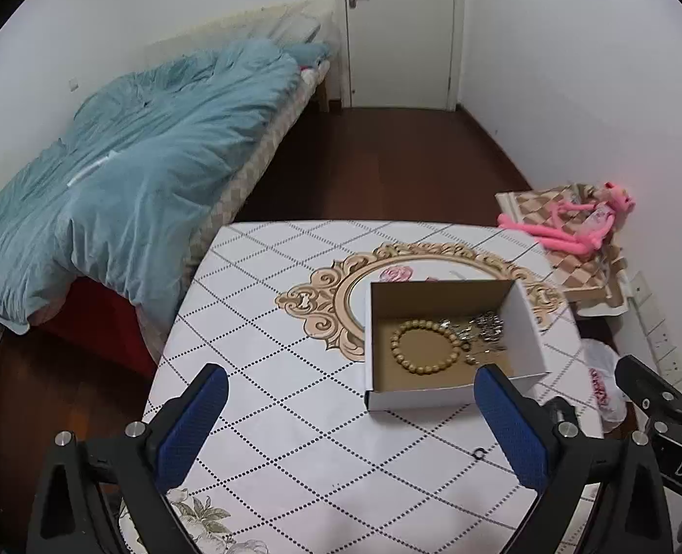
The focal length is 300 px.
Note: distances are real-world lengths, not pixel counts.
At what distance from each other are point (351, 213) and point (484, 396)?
1.188 m

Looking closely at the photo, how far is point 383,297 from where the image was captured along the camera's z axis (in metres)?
0.334

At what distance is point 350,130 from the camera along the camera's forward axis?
1.838m

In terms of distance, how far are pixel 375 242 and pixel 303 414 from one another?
274 mm

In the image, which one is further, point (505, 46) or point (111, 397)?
point (505, 46)

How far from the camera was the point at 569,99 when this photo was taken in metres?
0.751

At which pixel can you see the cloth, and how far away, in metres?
(298,415), 0.294 metres

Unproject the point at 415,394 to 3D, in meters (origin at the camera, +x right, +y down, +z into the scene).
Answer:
(0.066, 0.104, 0.244)

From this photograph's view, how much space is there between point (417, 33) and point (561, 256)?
1973 millimetres

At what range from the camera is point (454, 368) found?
1.032 ft

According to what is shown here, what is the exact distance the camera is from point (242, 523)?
0.698 feet

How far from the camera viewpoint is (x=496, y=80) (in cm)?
132.7

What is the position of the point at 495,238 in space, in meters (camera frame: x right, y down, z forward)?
(0.258, -0.065, 0.451)

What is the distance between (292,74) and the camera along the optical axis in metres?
0.997

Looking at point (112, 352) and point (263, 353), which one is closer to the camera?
point (263, 353)

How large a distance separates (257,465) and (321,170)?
1.441m

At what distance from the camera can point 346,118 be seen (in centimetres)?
200.8

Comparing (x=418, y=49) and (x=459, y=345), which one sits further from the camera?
(x=418, y=49)
